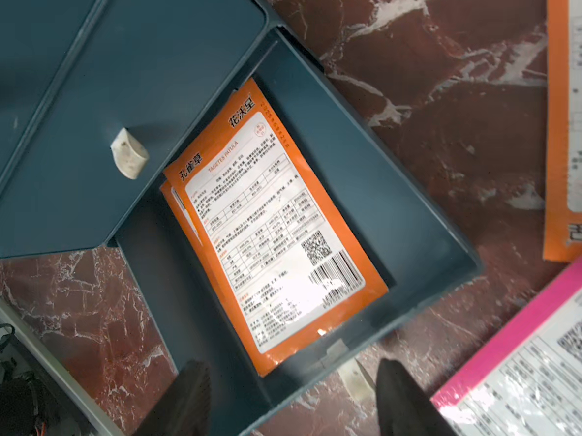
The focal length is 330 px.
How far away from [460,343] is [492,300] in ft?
0.099

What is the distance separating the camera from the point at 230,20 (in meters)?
0.152

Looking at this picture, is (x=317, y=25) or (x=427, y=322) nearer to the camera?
(x=427, y=322)

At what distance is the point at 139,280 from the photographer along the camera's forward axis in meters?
0.239

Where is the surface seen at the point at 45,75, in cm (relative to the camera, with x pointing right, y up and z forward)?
(-9.2, 5.0, 12.0)

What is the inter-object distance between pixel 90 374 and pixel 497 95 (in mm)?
442

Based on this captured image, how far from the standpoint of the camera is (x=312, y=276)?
0.750ft

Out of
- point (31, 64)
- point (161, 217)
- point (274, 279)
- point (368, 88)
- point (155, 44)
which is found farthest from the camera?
point (161, 217)

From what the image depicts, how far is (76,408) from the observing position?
0.378 metres

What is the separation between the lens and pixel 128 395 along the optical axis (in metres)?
0.341

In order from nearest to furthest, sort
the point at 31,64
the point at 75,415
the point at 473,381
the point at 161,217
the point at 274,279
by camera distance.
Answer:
the point at 31,64 < the point at 473,381 < the point at 274,279 < the point at 161,217 < the point at 75,415

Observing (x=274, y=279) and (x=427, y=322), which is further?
(x=274, y=279)

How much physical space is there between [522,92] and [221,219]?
21.2 cm

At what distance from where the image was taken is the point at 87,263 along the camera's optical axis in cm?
37.7

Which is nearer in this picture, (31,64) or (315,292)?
(31,64)

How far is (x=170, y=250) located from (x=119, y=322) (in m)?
0.132

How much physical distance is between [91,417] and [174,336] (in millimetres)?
225

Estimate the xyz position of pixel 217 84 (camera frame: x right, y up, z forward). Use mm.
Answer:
(-41, 70, 180)

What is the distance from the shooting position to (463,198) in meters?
0.195

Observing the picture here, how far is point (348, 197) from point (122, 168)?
13.9 centimetres

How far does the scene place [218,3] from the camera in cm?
14.0

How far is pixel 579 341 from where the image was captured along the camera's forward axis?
165 mm

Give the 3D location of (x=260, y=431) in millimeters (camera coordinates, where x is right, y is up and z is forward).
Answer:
(-24, -150, 266)
